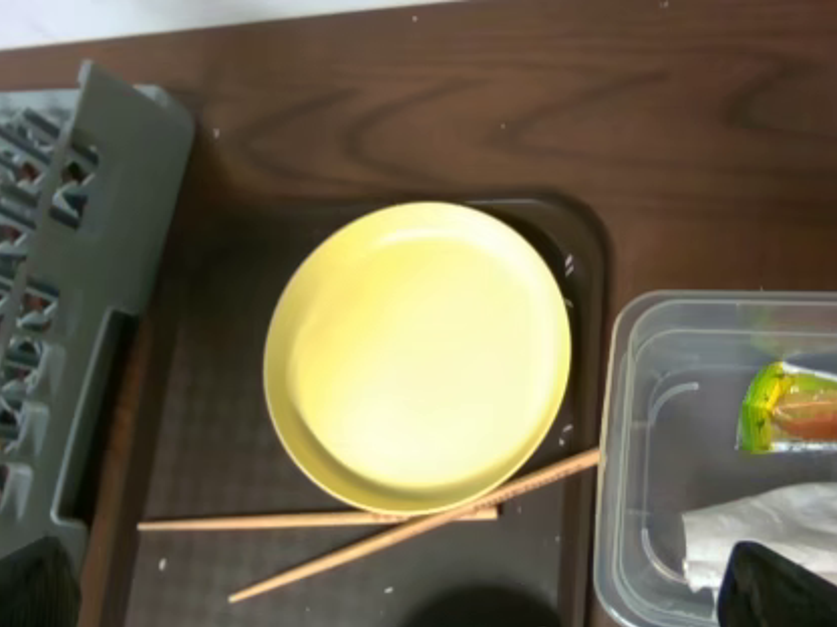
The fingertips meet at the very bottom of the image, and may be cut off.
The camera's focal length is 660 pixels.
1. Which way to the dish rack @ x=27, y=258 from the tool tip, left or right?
Hmm, left.
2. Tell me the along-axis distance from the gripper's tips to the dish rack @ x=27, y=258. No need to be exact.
The dish rack @ x=27, y=258: 31cm.
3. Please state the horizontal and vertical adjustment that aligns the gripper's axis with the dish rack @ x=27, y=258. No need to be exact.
The gripper should go 22cm left and 4cm down.
